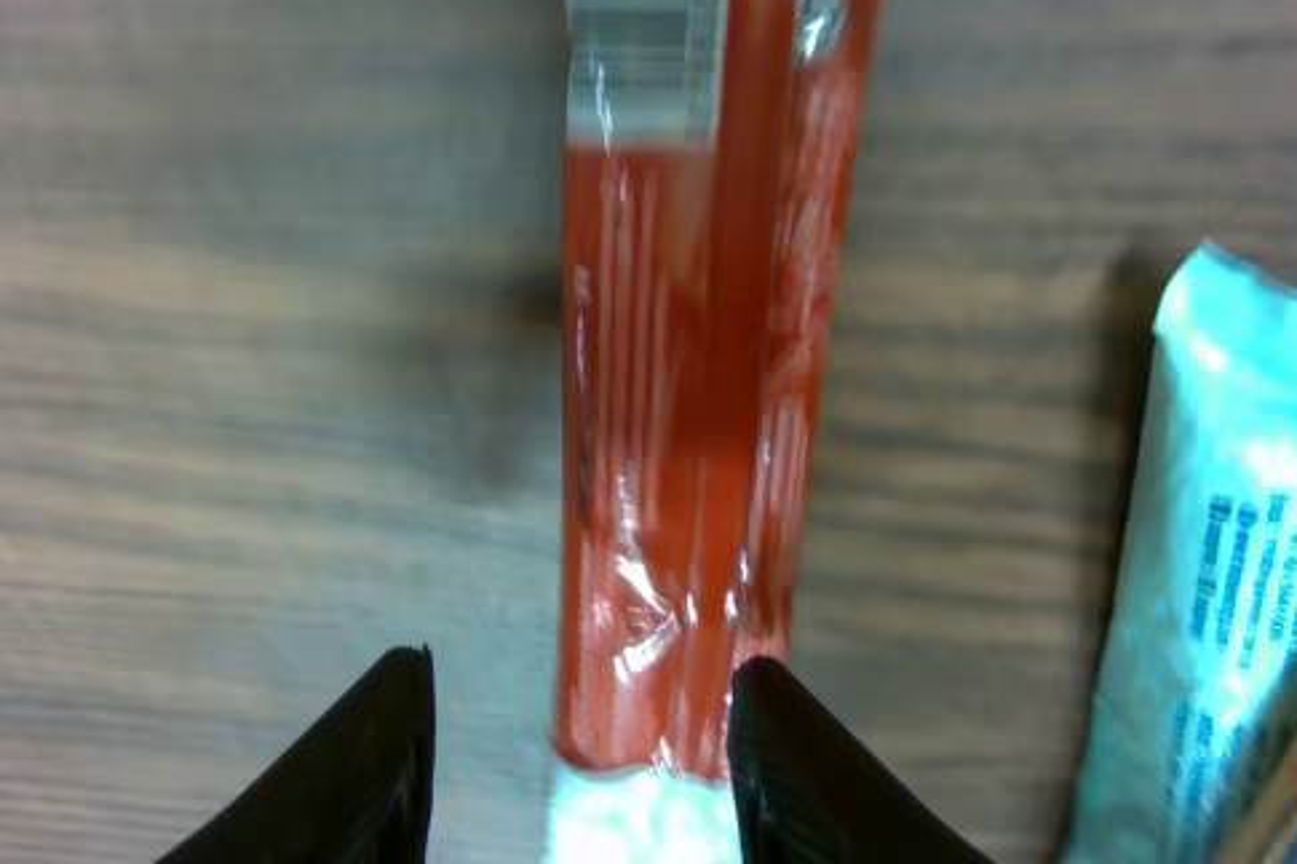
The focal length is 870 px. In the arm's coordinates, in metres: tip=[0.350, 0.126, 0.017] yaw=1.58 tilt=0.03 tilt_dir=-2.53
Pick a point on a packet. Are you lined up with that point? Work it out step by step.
Packet: at (1290, 514)
Where the gripper would land: (591, 636)
Offset right in the image ~ 0.068 m
Offset up in the image ~ 0.024 m
Image right, in the arm's axes = (cos(yaw), sin(yaw)) = (cos(1.58), sin(1.58)) = (-0.009, 1.000)
Image up, in the arm's axes = (-sin(yaw), cos(yaw)) = (-1.000, -0.009)
Move = offset right * image right + offset up * image up = 0.068 * (-0.009, 1.000) + 0.024 * (-1.000, -0.009) = (-0.025, 0.068) m
Target = tip + move = (0.350, 0.126) + (-0.025, 0.068) = (0.325, 0.194) m
Distance to move = sqrt((-0.025)**2 + 0.068**2) = 0.072 m
Lined up (within 0.02 m)? 0.072 >= 0.02, so no
